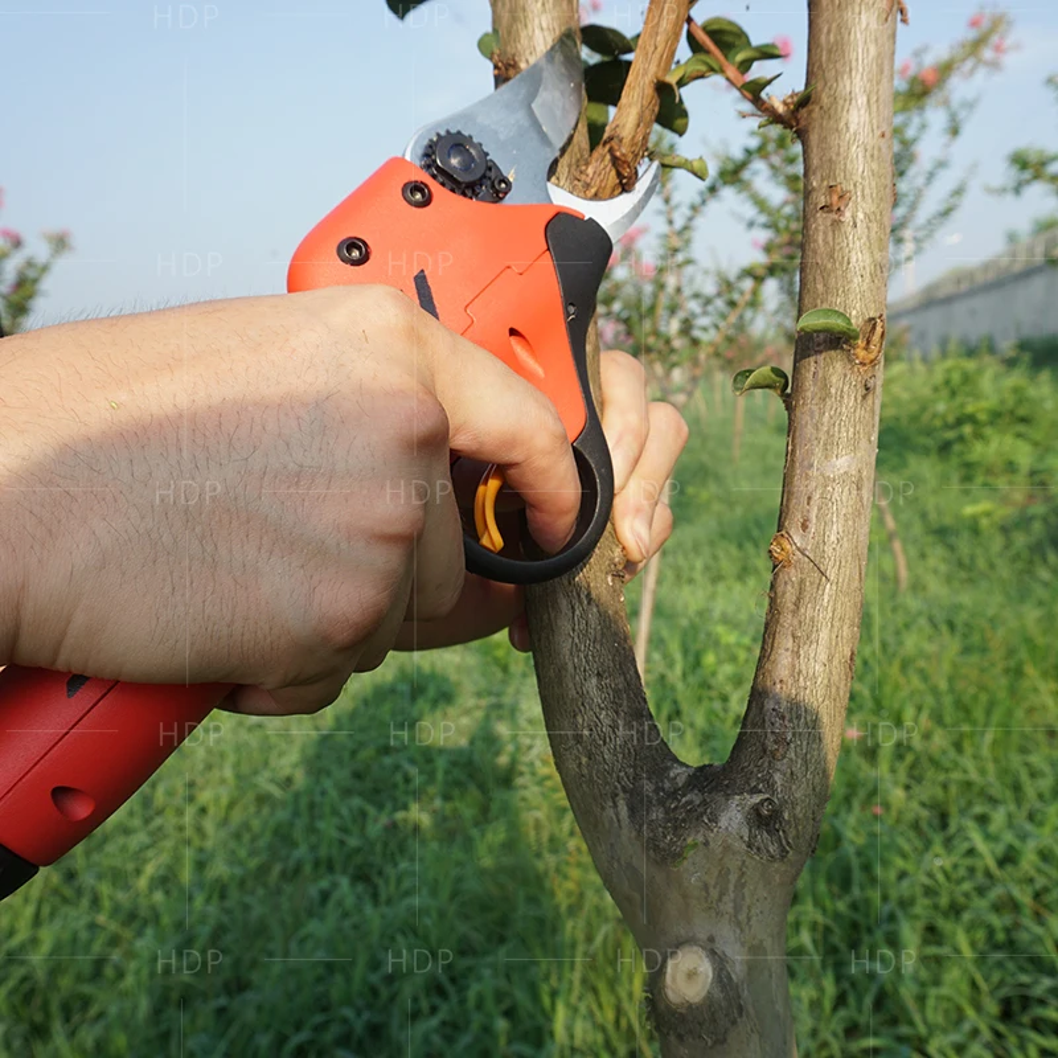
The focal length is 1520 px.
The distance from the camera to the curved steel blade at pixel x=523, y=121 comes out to 453 mm.
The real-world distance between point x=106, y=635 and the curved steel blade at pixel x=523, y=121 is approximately 195 mm.
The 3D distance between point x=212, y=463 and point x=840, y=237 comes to 186 mm.
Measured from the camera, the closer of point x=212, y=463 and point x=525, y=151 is point x=212, y=463.
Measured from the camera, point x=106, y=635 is 380 mm away.
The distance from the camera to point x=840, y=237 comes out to 430 mm.
